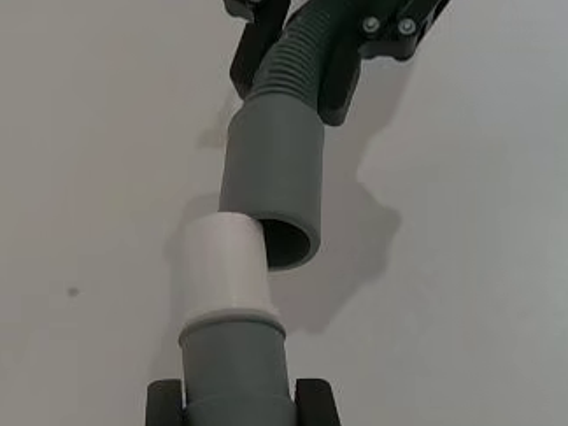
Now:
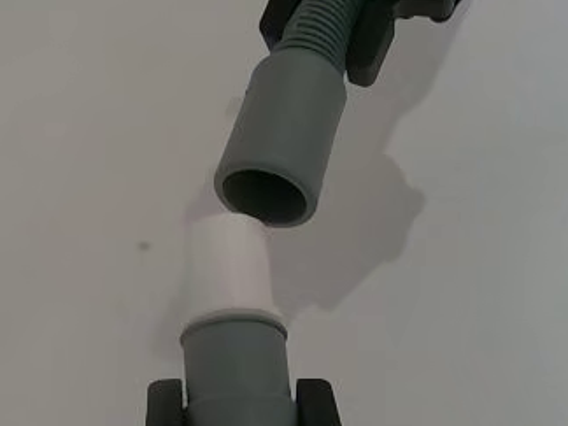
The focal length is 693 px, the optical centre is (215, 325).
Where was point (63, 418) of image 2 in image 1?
out of view
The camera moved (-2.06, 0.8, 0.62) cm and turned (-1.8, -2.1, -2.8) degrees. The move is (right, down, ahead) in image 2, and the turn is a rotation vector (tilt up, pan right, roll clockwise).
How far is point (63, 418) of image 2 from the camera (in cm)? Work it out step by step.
Match in image 1: out of view, so can't triangulate
Estimated depth ≈ 26.0 cm
